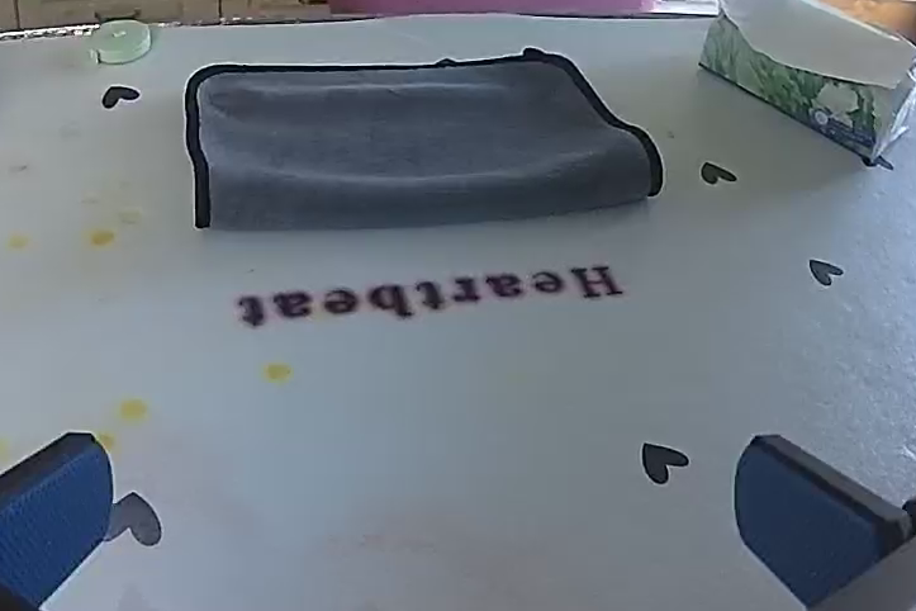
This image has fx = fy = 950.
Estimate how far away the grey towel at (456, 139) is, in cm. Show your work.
True span ≈ 30.0 cm
Endpoints: (189, 153), (641, 130)
Span in pixels = sqrt((641 - 189)^2 + (153 - 130)^2) = 453 px
Depth = focal length * true span / span in pixels = 950 * 30.0 / 453 = 62.9 cm
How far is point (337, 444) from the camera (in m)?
0.443
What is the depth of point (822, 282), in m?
0.578
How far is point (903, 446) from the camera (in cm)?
46.6
